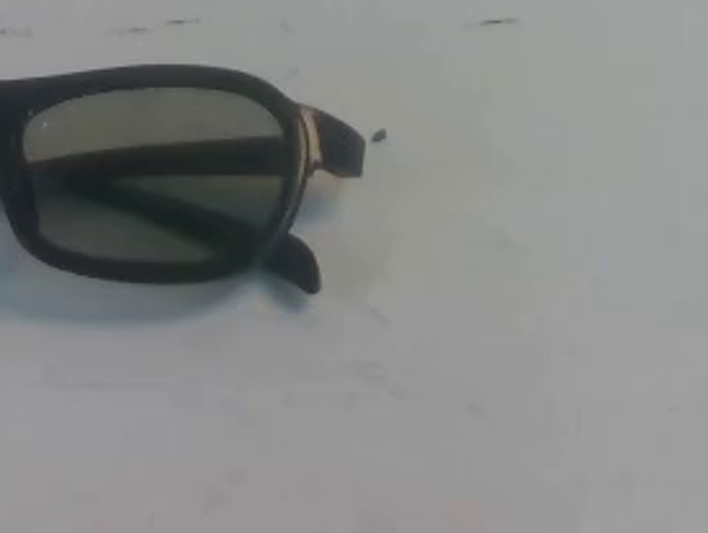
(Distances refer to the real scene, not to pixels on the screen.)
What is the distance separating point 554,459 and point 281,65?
0.14m

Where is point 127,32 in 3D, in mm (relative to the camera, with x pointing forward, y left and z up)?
(405, 59, 61)

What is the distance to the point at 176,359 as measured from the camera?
32.7 centimetres

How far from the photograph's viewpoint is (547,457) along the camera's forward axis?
29.5cm

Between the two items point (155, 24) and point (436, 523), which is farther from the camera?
point (155, 24)

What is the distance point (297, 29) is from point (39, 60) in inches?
2.61

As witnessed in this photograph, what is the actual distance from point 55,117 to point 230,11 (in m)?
0.07

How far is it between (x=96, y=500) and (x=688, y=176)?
0.467 feet

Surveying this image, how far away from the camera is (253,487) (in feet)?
0.99

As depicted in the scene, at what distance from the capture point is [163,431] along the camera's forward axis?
31.4 cm

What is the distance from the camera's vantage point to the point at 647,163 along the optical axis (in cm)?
34.4

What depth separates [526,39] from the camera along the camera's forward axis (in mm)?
378

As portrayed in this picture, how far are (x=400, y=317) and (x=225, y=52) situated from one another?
108mm

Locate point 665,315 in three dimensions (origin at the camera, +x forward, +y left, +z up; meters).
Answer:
(0.314, -0.063, -0.010)

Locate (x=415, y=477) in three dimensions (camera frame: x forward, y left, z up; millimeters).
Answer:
(296, -12, -40)

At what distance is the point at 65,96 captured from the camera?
0.36 metres

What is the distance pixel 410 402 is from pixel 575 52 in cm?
11.0

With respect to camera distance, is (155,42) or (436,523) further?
(155,42)

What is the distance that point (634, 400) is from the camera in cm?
30.0

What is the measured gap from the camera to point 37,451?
12.42 inches
